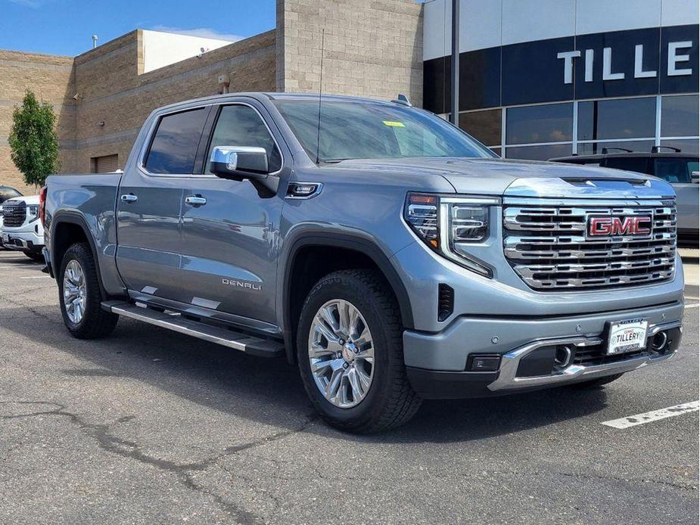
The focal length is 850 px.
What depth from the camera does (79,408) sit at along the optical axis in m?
5.18

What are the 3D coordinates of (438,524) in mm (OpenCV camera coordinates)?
(357, 1056, 3412)

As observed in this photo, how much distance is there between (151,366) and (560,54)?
19047 millimetres

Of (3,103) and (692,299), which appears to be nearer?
(692,299)

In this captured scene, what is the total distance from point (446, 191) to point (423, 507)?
5.02 feet

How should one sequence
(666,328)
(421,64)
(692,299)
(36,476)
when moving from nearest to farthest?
(36,476)
(666,328)
(692,299)
(421,64)

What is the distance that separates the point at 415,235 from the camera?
4238mm

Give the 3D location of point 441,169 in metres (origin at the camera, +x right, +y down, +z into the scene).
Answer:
(0.49, -0.50, 4.57)

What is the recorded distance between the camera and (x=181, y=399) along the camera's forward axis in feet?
17.9

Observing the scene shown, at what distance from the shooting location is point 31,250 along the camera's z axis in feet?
52.1

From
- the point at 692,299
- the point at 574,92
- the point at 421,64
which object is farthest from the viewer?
the point at 421,64

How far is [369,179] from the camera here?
15.0ft

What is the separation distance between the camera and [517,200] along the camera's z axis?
4.24 metres

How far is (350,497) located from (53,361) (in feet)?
12.3

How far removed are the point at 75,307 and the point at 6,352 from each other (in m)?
0.79

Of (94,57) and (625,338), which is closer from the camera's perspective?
(625,338)

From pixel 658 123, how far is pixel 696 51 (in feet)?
6.53

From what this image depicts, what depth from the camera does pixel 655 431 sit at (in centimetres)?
479

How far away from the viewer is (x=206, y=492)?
12.3 ft

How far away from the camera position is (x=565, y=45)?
22.8 meters

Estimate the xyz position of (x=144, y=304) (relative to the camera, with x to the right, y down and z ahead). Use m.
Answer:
(-1.61, 0.33, 6.65)

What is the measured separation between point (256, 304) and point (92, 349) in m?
2.45

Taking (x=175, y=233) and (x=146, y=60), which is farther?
(x=146, y=60)
